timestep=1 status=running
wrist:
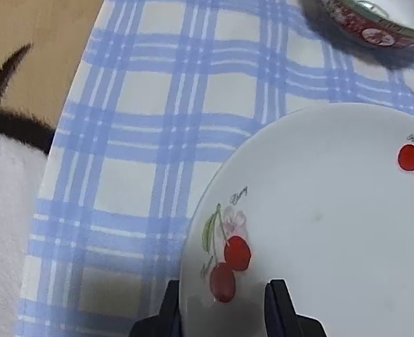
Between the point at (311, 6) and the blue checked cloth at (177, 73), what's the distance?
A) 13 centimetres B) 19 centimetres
A)

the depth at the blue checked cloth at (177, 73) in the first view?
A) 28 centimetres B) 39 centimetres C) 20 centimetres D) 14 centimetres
C)

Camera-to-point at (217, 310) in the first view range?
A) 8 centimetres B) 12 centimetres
B)

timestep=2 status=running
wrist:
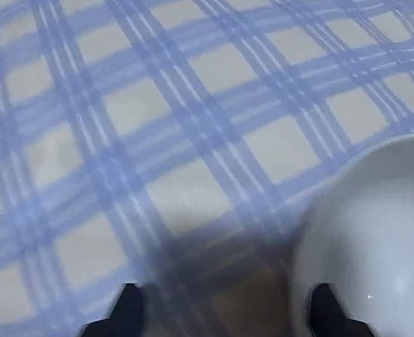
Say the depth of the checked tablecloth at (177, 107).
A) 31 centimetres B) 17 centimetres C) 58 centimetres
B)

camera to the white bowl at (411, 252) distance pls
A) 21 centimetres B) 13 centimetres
B)

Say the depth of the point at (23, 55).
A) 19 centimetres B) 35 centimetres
A)

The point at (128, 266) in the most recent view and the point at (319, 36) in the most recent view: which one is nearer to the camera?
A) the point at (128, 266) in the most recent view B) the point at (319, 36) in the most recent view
A)

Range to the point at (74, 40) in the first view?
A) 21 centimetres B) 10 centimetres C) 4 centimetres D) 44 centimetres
A)

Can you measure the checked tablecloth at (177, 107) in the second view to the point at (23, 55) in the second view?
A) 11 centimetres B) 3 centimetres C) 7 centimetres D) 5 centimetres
A)

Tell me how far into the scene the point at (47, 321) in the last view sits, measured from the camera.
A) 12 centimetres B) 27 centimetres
A)

